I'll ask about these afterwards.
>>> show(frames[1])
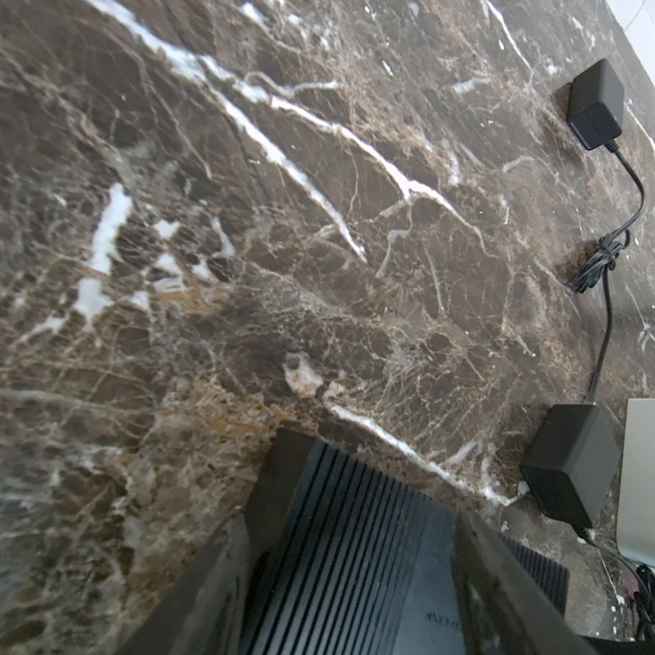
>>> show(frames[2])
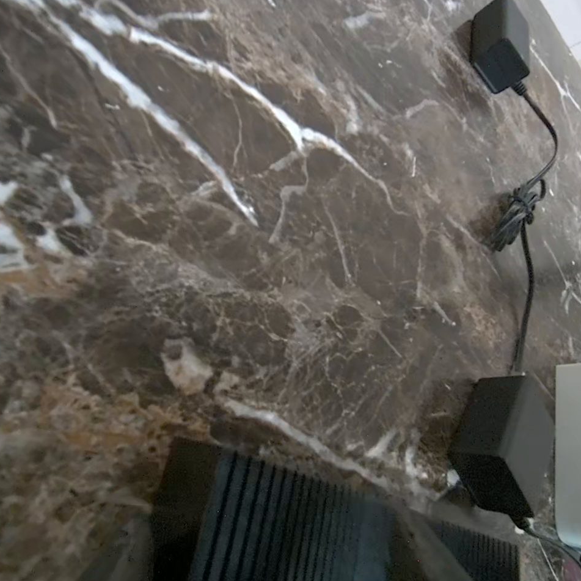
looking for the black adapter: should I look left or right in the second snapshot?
Right.
